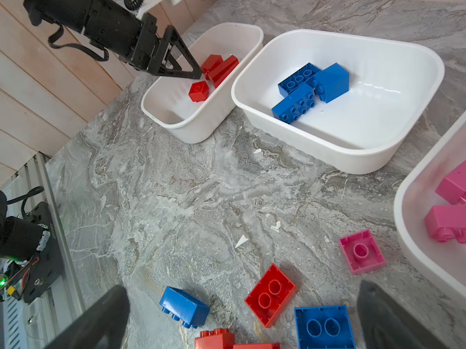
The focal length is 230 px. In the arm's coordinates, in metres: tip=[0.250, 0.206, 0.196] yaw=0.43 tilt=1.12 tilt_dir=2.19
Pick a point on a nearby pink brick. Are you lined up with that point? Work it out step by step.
Nearby pink brick: pixel (361, 252)
Where the gripper would land if lowered straight down: (299, 320)
Gap right in the image ≈ 0.069 m
Gap up in the image ≈ 0.053 m
Image right, in the arm's axes = (cos(yaw), sin(yaw)) = (cos(0.43), sin(0.43)) = (0.909, 0.417)
Image up, in the arm's axes = (-sin(yaw), cos(yaw)) = (-0.417, 0.909)
Move = gap right · image right + gap up · image up = 0.069 · (0.909, 0.417) + 0.053 · (-0.417, 0.909) = (0.041, 0.077) m
Target = tip + move = (0.250, 0.206) + (0.041, 0.077) = (0.291, 0.283) m
Distance to move = √(0.041² + 0.077²) = 0.087 m
Lined up (within 0.02 m)? 0.087 ≥ 0.02, so no
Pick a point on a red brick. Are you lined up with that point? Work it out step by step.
Red brick: pixel (270, 295)
Where the gripper would land if lowered straight down: (299, 320)
Gap right in the image ≈ -0.027 m
Gap up in the image ≈ 0.021 m
Image right, in the arm's axes = (cos(yaw), sin(yaw)) = (cos(0.43), sin(0.43)) = (0.909, 0.417)
Image up, in the arm's axes = (-sin(yaw), cos(yaw)) = (-0.417, 0.909)
Move = gap right · image right + gap up · image up = -0.027 · (0.909, 0.417) + 0.021 · (-0.417, 0.909) = (-0.033, 0.008) m
Target = tip + move = (0.250, 0.206) + (-0.033, 0.008) = (0.217, 0.214) m
Distance to move = √((-0.033)² + 0.008²) = 0.034 m
Lined up (within 0.02 m)? 0.034 ≥ 0.02, so no
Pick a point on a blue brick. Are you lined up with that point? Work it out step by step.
Blue brick: pixel (324, 328)
Where the gripper would land if lowered straight down: (299, 320)
Gap right in the image ≈ 0.021 m
Gap up in the image ≈ -0.006 m
Image right, in the arm's axes = (cos(yaw), sin(yaw)) = (cos(0.43), sin(0.43)) = (0.909, 0.417)
Image up, in the arm's axes = (-sin(yaw), cos(yaw)) = (-0.417, 0.909)
Move = gap right · image right + gap up · image up = 0.021 · (0.909, 0.417) + (-0.006) · (-0.417, 0.909) = (0.022, 0.003) m
Target = tip + move = (0.250, 0.206) + (0.022, 0.003) = (0.272, 0.209) m
Distance to move = √(0.022² + 0.003²) = 0.022 m
Lined up (within 0.02 m)? 0.022 ≥ 0.02, so no
